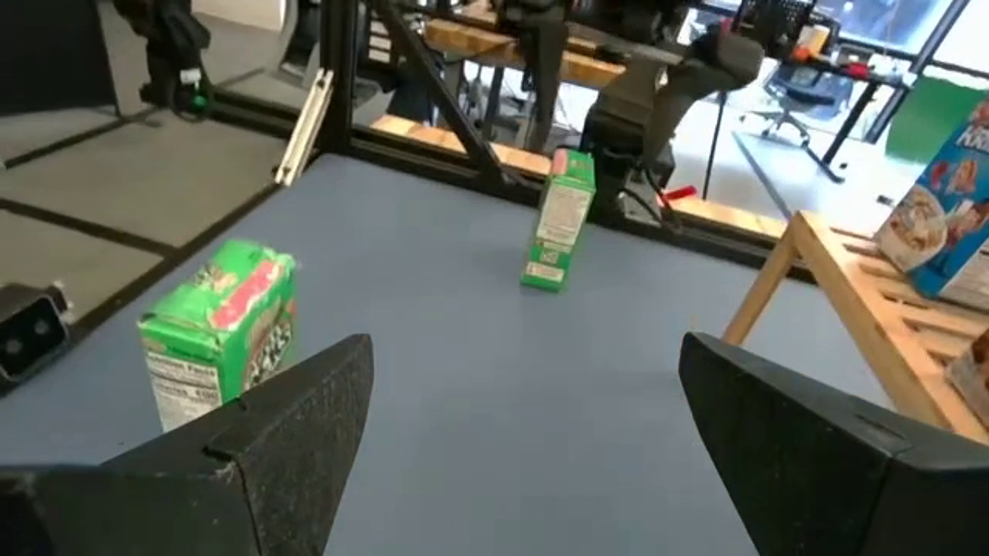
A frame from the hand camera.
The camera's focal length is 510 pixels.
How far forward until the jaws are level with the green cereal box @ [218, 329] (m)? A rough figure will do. 0.11 m
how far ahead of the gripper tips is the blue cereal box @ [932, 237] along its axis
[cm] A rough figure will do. 19 cm
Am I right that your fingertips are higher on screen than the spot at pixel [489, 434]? Yes
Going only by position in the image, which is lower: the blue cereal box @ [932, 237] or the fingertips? The fingertips
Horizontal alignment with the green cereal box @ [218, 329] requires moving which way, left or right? Left
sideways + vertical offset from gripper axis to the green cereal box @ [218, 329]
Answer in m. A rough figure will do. Left: 0.14 m, down: 0.05 m
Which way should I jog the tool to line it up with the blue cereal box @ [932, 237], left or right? Right
